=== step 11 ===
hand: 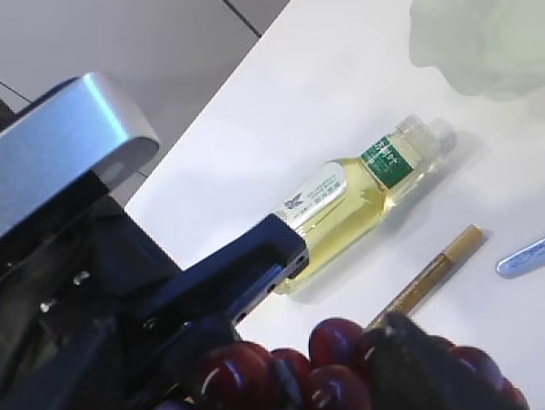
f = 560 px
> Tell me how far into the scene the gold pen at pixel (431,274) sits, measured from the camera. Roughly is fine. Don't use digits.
Forty-six centimetres
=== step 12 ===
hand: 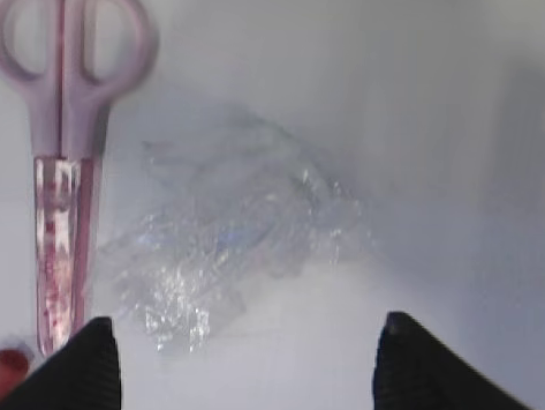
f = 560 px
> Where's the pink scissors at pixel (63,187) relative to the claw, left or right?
Left
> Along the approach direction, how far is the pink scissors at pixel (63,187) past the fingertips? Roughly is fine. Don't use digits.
Seven centimetres
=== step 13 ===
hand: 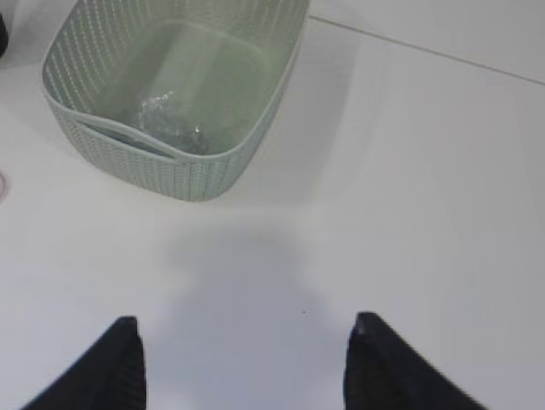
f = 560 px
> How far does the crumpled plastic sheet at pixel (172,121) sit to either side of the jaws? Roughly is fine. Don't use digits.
Five centimetres left
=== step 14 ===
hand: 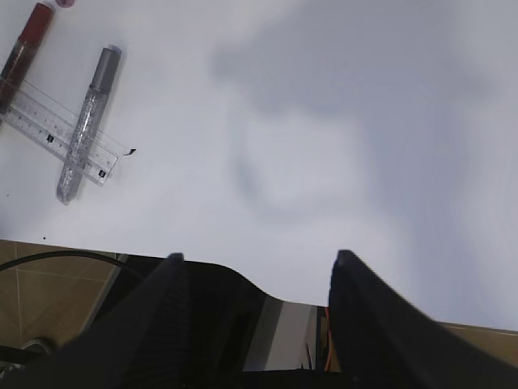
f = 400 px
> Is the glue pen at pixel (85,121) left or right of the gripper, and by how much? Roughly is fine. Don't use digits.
Thirteen centimetres left
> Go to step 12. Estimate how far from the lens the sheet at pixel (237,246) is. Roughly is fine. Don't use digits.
Nineteen centimetres
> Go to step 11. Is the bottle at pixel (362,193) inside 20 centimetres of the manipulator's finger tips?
No
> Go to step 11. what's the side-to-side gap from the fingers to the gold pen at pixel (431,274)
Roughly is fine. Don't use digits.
Sixteen centimetres right
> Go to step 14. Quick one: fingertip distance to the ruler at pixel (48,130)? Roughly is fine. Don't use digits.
Twenty-seven centimetres
